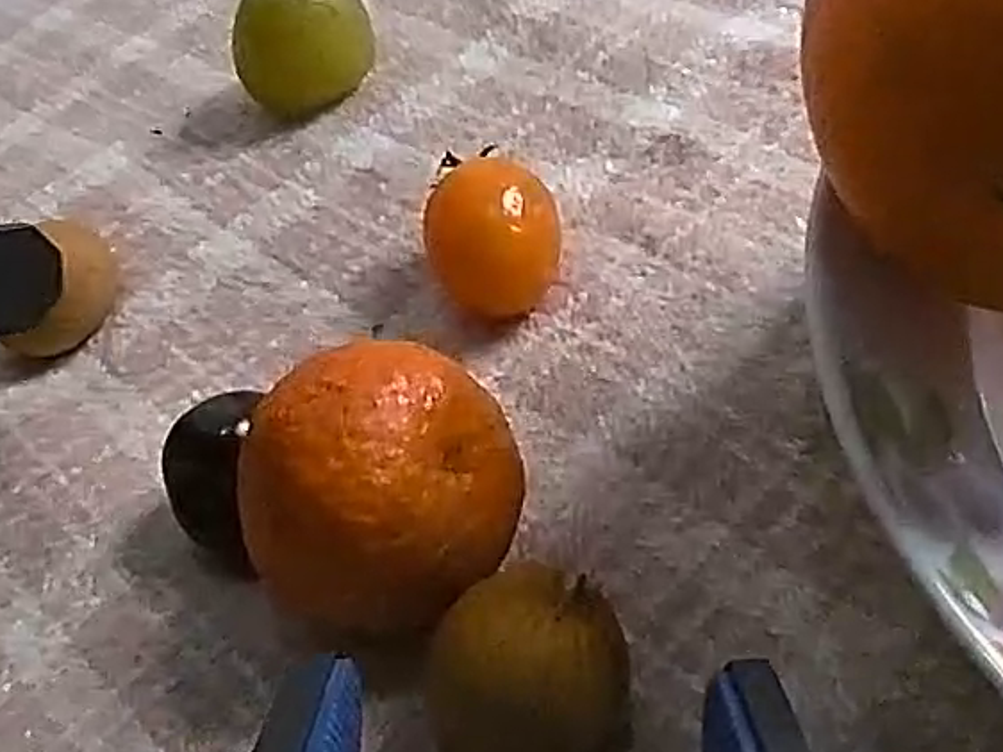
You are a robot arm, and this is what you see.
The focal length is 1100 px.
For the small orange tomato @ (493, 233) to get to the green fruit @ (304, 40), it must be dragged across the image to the left.
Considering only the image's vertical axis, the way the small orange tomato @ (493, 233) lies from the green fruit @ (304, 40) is down.
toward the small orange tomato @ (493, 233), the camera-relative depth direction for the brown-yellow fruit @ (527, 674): farther
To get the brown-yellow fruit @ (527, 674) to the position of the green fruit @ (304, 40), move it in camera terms 4.9 centimetres left, 11.3 centimetres up and 10.6 centimetres forward.
